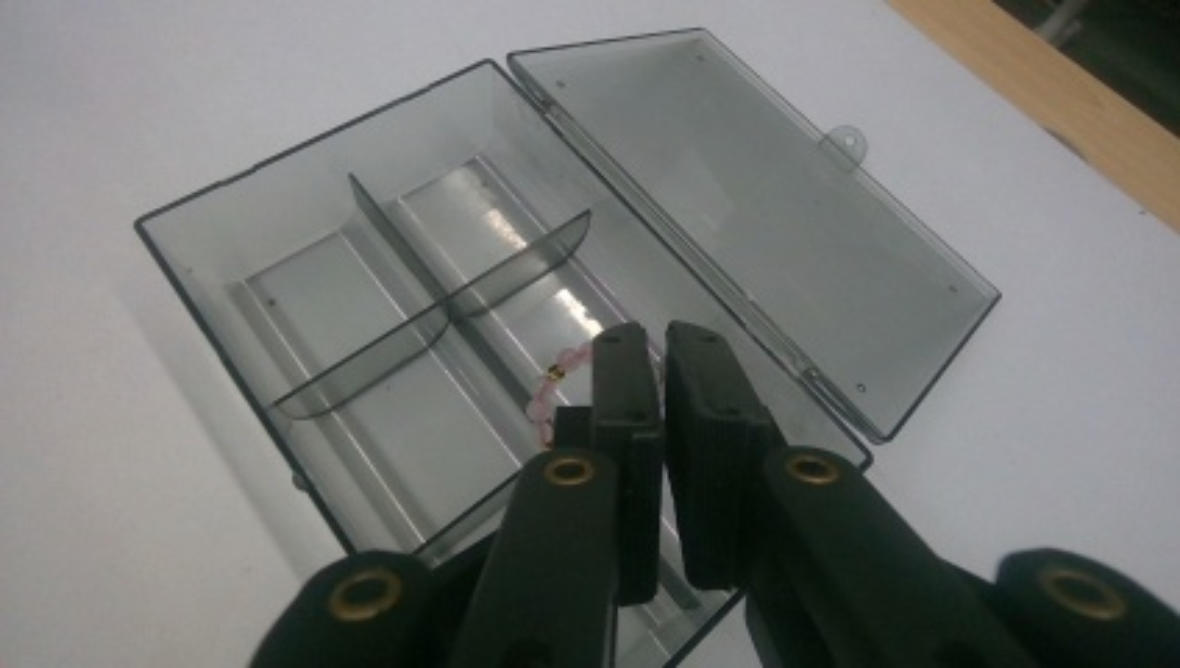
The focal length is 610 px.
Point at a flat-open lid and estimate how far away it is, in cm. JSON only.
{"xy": [850, 290], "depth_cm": 24.2}
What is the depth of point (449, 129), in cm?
22.1
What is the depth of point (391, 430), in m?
0.20
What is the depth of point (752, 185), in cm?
25.9
